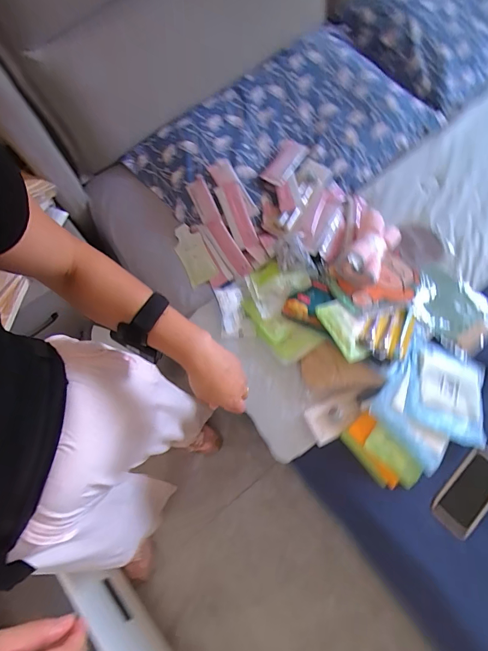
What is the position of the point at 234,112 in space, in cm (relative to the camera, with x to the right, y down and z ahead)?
(-2.5, -54.9, 93.3)

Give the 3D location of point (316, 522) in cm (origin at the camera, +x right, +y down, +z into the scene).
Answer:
(21.8, 59.0, 108.2)

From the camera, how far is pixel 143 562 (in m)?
1.095

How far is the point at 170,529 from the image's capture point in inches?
44.81

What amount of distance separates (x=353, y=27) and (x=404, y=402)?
94.2 cm

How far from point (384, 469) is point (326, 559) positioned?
1.694 feet

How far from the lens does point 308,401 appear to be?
785mm

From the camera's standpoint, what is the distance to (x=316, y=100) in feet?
3.093

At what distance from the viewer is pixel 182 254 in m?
0.907

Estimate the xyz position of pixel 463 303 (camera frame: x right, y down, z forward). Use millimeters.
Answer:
(504, -50, 832)

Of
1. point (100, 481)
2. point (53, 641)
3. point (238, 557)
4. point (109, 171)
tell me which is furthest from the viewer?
point (238, 557)

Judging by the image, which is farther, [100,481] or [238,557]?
[238,557]

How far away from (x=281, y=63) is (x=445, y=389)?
2.896 ft

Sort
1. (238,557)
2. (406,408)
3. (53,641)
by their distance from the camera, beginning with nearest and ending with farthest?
(53,641) < (406,408) < (238,557)

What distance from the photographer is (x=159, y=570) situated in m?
1.114

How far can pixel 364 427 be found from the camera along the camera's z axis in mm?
730

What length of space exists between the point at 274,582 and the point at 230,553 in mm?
154

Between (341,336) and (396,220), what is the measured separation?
39.0 centimetres

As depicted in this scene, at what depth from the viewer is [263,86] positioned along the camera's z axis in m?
0.936

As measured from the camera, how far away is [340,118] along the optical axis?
91.0 centimetres

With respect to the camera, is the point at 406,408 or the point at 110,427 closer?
the point at 110,427

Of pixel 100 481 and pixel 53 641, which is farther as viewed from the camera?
pixel 100 481

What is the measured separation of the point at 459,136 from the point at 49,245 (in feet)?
3.322
